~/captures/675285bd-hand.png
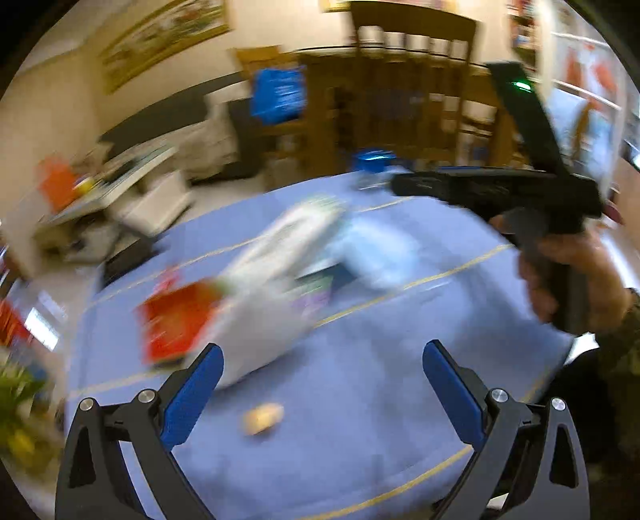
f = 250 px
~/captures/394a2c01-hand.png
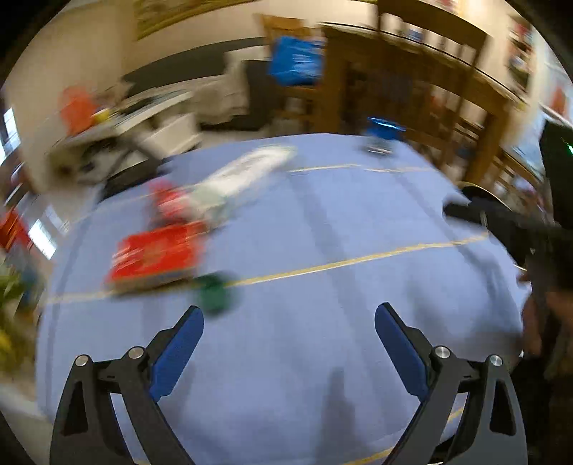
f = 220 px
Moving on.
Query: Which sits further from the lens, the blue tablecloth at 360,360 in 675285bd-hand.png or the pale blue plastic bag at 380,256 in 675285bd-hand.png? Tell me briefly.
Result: The pale blue plastic bag, it's more distant.
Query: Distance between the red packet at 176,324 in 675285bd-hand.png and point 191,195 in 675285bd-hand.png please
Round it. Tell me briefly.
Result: About 149 centimetres apart.
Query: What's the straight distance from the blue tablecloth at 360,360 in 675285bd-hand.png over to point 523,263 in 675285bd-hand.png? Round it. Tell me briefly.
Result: Close to 17 centimetres.
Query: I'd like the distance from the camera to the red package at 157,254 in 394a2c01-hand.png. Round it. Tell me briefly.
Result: That's 18 centimetres.
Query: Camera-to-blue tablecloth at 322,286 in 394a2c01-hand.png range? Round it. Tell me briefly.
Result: 18 centimetres or so.
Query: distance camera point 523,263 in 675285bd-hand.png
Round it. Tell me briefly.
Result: Point 523,263 in 675285bd-hand.png sits about 16 centimetres away.
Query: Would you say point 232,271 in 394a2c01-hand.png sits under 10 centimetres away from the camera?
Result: nope
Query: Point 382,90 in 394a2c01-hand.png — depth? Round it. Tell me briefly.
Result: Close to 58 centimetres.
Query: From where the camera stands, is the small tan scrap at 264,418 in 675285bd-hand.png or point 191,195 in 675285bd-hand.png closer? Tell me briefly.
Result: The small tan scrap at 264,418 in 675285bd-hand.png, it seems.
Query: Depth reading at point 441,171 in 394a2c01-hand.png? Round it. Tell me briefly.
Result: That's 70 centimetres.
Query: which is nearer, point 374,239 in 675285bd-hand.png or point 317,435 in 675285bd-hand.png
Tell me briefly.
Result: Point 317,435 in 675285bd-hand.png is closer to the camera.
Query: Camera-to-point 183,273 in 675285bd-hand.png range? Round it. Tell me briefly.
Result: Around 30 centimetres.
